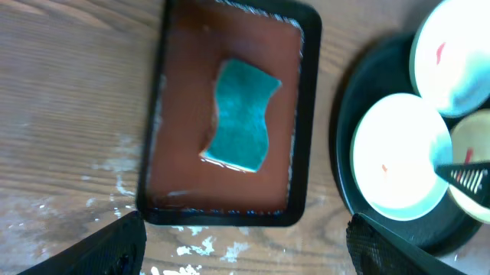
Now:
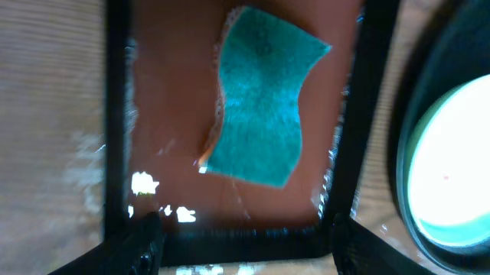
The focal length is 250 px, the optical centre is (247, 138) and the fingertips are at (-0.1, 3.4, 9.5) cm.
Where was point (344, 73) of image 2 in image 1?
[293, 102]
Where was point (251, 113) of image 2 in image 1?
[235, 120]
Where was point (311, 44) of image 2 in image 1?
[270, 80]
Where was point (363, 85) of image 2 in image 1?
[305, 108]
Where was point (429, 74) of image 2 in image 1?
[345, 107]
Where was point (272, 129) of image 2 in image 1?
[248, 131]
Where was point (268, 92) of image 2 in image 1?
[245, 107]
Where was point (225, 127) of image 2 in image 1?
[219, 129]
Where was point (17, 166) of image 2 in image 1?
[75, 155]
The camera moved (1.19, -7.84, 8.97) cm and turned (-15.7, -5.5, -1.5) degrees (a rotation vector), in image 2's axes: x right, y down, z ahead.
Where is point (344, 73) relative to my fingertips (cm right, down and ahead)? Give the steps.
Match in image 1: (293, 102)
Lens distortion: small
Without the rotation = (293, 102) rotated by (15.7, 5.5, 1.5) degrees = (325, 27)
Parallax in y = 27 - 73 = -46 px
Pixels from centre = 27 - 138 = -111 px
Depth = (focal length * move down - pixels from centre * move ahead) / parallax = (250 * (-7.84) - (-111) * 8.97) / (-46) = (-1960 - (-995.67)) / (-46) = -964.33 / (-46) = 21.0 cm
Right of the camera = (x - centre x) * depth / focal length = (344 - 247) * 21.0 / 250 = 8.1 cm
Down from the camera = (y - centre y) * depth / focal length = (73 - 138) * 21.0 / 250 = -5.5 cm
From the fingertips = (right, down, depth) - fingertips = (8.1, -5.5, 21.0) - (-0.1, 3.4, 9.5) = (8.2, -8.9, 11.5) cm
Would closing now pinch that exact spot? no
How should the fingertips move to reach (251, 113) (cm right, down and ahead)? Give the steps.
Match in image 1: (235, 120)
Lens distortion: small
Without the rotation = (235, 120) rotated by (15.7, 5.5, 1.5) degrees = (261, 48)
Parallax in y = 48 - 113 = -65 px
Pixels from centre = 48 - 138 = -90 px
Depth = (focal length * move down - pixels from centre * move ahead) / parallax = (250 * (-7.84) - (-90) * 8.97) / (-65) = (-1960 - (-807.3)) / (-65) = -1152.7 / (-65) = 17.7 cm
Right of the camera = (x - centre x) * depth / focal length = (251 - 247) * 17.7 / 250 = 0.3 cm
Down from the camera = (y - centre y) * depth / focal length = (113 - 138) * 17.7 / 250 = -1.8 cm
From the fingertips = (right, down, depth) - fingertips = (0.3, -1.8, 17.7) - (-0.1, 3.4, 9.5) = (0.4, -5.2, 8.2) cm
Would closing now pinch that exact spot? no
